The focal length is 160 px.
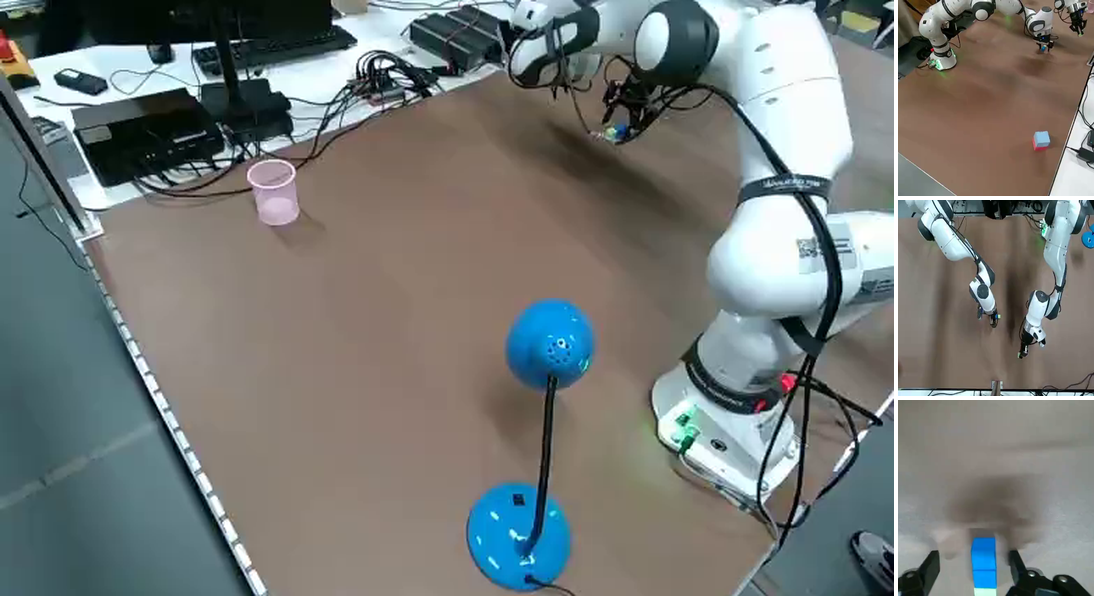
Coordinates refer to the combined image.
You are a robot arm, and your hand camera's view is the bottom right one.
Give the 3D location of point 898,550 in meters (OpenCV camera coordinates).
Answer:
(-0.098, 0.052, 0.150)

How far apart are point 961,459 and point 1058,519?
0.313 feet

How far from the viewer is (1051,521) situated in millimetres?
139

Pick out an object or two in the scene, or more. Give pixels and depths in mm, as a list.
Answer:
- blue cube (984, 557): 120 mm

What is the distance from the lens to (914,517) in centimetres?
14.0

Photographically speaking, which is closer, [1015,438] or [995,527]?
[1015,438]

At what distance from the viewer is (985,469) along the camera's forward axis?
0.127 m

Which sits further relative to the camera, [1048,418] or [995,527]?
[995,527]

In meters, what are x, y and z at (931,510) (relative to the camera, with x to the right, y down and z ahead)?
(-0.058, 0.011, 0.138)

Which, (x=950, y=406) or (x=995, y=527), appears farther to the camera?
(x=995, y=527)

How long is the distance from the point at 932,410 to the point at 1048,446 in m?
0.092

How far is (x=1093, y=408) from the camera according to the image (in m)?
0.115

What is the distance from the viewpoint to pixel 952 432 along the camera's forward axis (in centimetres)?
12.0

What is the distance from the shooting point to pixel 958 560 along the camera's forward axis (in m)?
0.151

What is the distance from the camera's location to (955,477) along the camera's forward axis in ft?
0.425

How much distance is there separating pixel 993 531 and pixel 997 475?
5.0 centimetres

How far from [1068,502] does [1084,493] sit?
1.3cm

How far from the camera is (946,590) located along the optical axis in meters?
0.161
